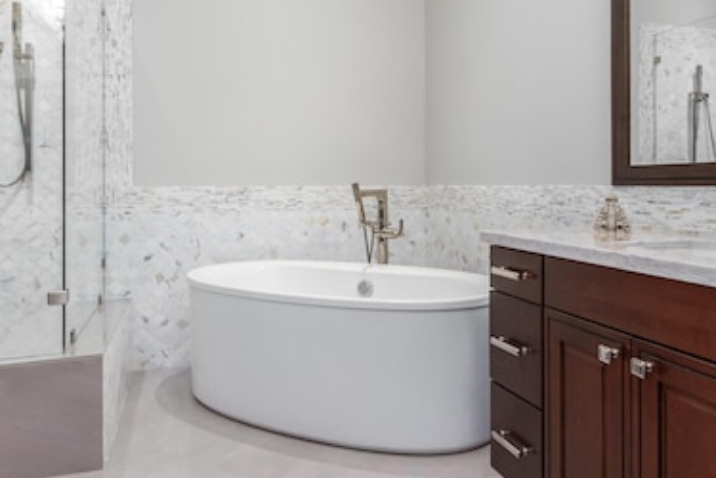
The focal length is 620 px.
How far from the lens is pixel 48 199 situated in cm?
277

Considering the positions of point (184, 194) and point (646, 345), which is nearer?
point (646, 345)

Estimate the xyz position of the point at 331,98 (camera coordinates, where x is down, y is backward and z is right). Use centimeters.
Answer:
(-84, -362, -16)

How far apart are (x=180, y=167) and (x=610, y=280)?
2.54 meters

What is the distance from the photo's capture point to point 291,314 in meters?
2.54

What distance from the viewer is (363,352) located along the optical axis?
7.90 ft

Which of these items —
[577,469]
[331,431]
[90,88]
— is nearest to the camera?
[577,469]

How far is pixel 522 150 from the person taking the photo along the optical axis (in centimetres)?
277

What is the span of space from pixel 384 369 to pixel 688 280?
4.40 feet

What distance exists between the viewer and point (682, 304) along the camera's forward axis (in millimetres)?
1256

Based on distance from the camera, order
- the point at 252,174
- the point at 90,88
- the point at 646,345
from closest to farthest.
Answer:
the point at 646,345
the point at 90,88
the point at 252,174

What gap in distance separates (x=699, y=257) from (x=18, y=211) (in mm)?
2828

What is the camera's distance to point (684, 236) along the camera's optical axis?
1882 millimetres

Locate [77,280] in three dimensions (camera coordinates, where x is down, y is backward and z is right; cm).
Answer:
(17, -271, -120)

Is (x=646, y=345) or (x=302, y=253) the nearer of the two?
(x=646, y=345)

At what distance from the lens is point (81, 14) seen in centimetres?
282

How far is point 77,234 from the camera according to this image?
2.72m

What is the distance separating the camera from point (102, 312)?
3011mm

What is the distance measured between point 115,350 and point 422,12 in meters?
2.57

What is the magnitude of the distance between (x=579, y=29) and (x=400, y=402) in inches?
63.1

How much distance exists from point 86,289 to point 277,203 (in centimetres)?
111

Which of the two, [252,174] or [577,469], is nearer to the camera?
[577,469]

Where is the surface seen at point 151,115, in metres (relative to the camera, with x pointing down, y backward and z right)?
(-0.67, -3.33, -1.11)
